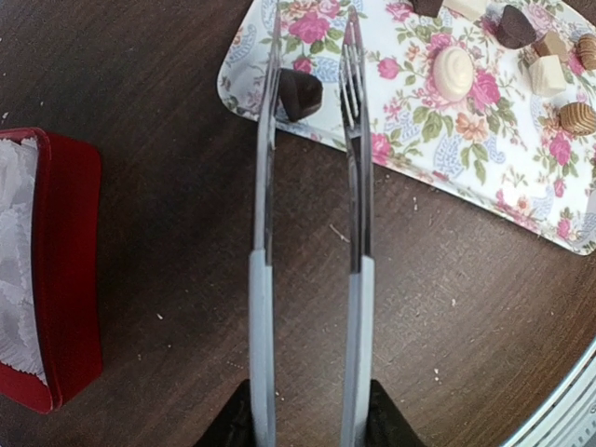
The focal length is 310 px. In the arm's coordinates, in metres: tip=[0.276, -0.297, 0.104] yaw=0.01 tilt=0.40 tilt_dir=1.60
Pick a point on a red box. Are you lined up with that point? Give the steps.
Red box: at (69, 163)
Going straight down, the gripper lands at: (310, 315)
Error right in the image ≈ -0.144 m
Error up in the image ≈ 0.093 m
Image right, in the arm's axes = (cos(yaw), sin(yaw)) = (cos(0.01), sin(0.01)) = (1.000, 0.010)
Image up, in the arm's axes = (-sin(yaw), cos(yaw)) = (-0.010, 1.000)
Move = error right · image right + error up · image up = -0.144 · (1.000, 0.010) + 0.093 · (-0.010, 1.000) = (-0.145, 0.092) m
New position = tip + move = (0.276, -0.297) + (-0.145, 0.092) = (0.131, -0.205) m
Distance to move = √((-0.145)² + 0.092²) = 0.172 m
Lined up (within 0.02 m)? 0.172 ≥ 0.02, so no
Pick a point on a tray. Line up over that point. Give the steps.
Tray: at (494, 148)
Going straight down, the gripper lands at: (310, 315)
Error right in the image ≈ 0.122 m
Error up in the image ≈ 0.108 m
Image right, in the arm's axes = (cos(yaw), sin(yaw)) = (cos(0.01), sin(0.01)) = (1.000, 0.010)
Image up, in the arm's axes = (-sin(yaw), cos(yaw)) = (-0.010, 1.000)
Move = error right · image right + error up · image up = 0.122 · (1.000, 0.010) + 0.108 · (-0.010, 1.000) = (0.121, 0.109) m
New position = tip + move = (0.276, -0.297) + (0.121, 0.109) = (0.397, -0.188) m
Distance to move = √(0.121² + 0.109²) = 0.163 m
Lined up before the move (within 0.02 m)? 0.163 ≥ 0.02, so no
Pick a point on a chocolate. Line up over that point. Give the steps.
Chocolate: at (516, 33)
Going straight down, the gripper lands at: (310, 315)
Error right in the image ≈ 0.144 m
Error up in the image ≈ 0.193 m
Image right, in the arm's axes = (cos(yaw), sin(yaw)) = (cos(0.01), sin(0.01)) = (1.000, 0.010)
Image up, in the arm's axes = (-sin(yaw), cos(yaw)) = (-0.010, 1.000)
Move = error right · image right + error up · image up = 0.144 · (1.000, 0.010) + 0.193 · (-0.010, 1.000) = (0.142, 0.194) m
New position = tip + move = (0.276, -0.297) + (0.142, 0.194) = (0.418, -0.103) m
Distance to move = √(0.142² + 0.194²) = 0.240 m
Lined up before the move (within 0.02 m)? 0.240 ≥ 0.02, so no
